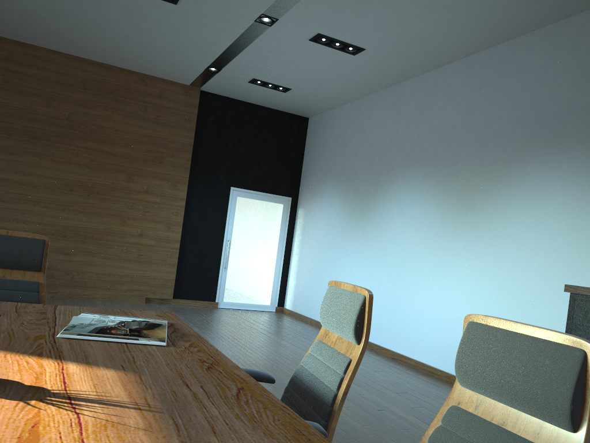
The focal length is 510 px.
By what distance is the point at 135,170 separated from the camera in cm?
829

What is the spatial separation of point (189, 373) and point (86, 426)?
1.76 ft

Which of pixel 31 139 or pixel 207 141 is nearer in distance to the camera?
pixel 31 139

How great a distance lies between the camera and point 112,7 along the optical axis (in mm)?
5913

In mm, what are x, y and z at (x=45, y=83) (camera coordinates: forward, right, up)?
(7668, -3752, 2427)

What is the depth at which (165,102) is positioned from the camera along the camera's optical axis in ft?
27.7

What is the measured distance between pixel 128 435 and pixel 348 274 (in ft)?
22.2

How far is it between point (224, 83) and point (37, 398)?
7647mm

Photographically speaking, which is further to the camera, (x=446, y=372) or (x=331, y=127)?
(x=331, y=127)

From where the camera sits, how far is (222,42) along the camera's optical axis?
21.4ft

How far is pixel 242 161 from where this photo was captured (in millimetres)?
9151

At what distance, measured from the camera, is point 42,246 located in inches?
113

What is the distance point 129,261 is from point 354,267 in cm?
365

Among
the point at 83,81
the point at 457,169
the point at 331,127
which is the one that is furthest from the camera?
the point at 331,127

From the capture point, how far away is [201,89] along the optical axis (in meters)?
8.71

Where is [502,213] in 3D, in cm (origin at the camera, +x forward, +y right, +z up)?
(521, 212, 32)

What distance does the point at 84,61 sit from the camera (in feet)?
25.9

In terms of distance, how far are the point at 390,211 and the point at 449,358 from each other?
2203mm

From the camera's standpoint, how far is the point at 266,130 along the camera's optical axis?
9.31m

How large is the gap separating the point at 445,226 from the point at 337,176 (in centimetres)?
281

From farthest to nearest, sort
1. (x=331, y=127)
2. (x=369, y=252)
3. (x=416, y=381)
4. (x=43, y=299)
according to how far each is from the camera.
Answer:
(x=331, y=127) → (x=369, y=252) → (x=416, y=381) → (x=43, y=299)

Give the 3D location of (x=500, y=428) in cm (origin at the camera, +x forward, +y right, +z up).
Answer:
(126, 51, -45)

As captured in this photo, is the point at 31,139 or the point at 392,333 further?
the point at 31,139
